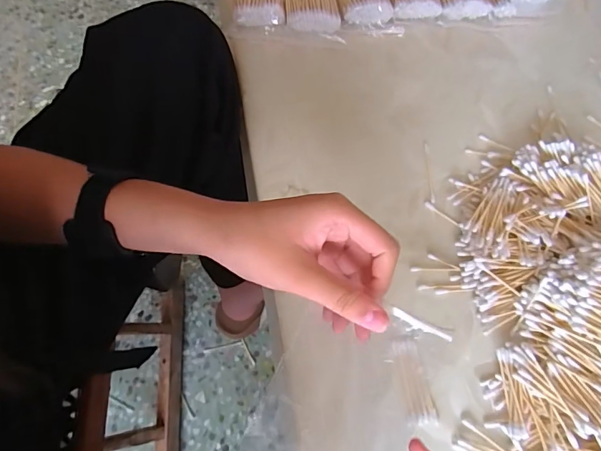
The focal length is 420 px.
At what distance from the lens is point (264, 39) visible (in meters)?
0.467

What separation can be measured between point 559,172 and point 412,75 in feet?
0.622

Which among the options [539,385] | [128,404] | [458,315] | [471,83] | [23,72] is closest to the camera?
[539,385]

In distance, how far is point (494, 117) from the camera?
18.03 inches

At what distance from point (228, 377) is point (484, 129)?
581mm

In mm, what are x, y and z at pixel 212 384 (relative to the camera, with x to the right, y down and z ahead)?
(-152, 268, 753)

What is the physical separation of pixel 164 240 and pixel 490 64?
432 mm

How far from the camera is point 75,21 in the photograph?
0.975m

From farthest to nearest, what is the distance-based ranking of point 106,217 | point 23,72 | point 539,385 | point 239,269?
point 23,72 > point 539,385 > point 106,217 > point 239,269

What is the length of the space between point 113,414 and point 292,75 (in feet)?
2.078

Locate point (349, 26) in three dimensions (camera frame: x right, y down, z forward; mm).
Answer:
(59, -239, 474)

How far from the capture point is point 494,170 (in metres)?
0.432

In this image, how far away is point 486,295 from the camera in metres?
0.388

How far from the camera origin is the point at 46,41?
961 mm

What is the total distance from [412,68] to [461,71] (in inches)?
2.37

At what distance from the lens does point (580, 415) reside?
344mm

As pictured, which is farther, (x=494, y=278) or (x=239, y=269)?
(x=494, y=278)

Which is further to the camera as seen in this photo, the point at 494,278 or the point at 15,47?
the point at 15,47

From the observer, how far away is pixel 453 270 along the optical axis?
40.5 centimetres

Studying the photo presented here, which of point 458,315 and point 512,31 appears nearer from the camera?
point 458,315

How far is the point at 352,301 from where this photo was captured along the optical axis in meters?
0.227

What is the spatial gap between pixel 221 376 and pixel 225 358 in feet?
0.099

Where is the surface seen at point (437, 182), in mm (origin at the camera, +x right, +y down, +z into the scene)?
(145, -48, 433)
